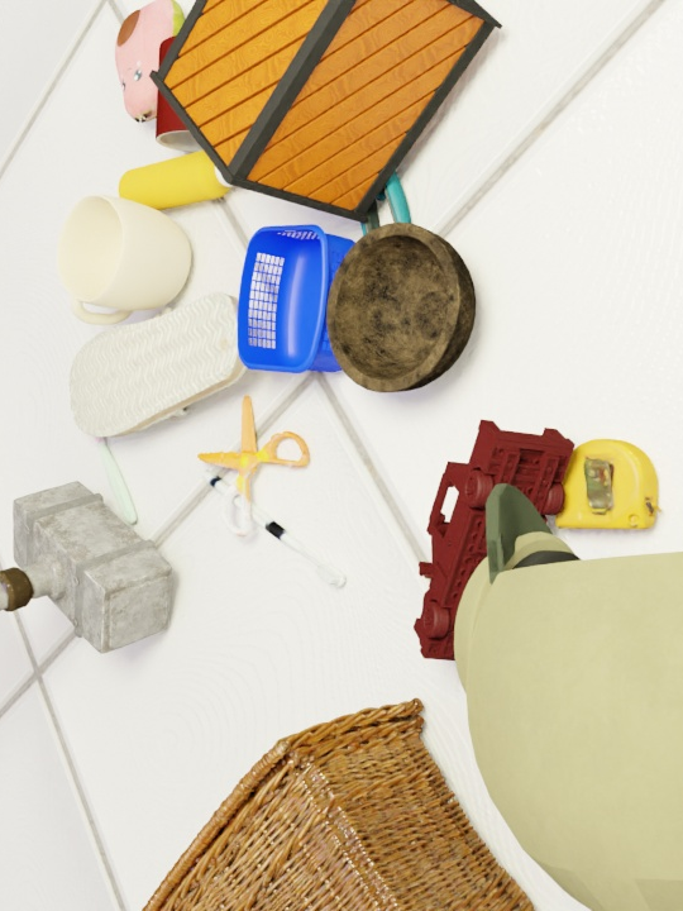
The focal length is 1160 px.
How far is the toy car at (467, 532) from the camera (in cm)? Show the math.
Endpoints: (573, 442), (421, 652)
Physical size ~ 17.4 cm
Size in pixels = sqrt((573 - 421)**2 + (652 - 442)**2) = 259 px
Distance from the camera = focal length * physical size / size in pixels = 1160 * 17.4 / 259 = 77.9 cm
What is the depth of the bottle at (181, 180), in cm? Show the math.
Endpoints: (120, 197), (217, 172)
Physical size ~ 9.0 cm
Size in pixels = sqrt((217 - 120)**2 + (197 - 172)**2) = 100 px
Distance from the camera = focal length * physical size / size in pixels = 1160 * 9.0 / 100 = 104.4 cm
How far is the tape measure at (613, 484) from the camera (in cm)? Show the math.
Endpoints: (563, 484), (658, 484)
Physical size ~ 6.1 cm
Size in pixels = 658 - 563 = 95 px
Distance from the camera = focal length * physical size / size in pixels = 1160 * 6.1 / 95 = 74.5 cm
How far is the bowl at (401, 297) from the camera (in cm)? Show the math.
Endpoints: (401, 222), (401, 391)
Physical size ~ 12.4 cm
Size in pixels = 391 - 222 = 169 px
Distance from the camera = focal length * physical size / size in pixels = 1160 * 12.4 / 169 = 85.1 cm
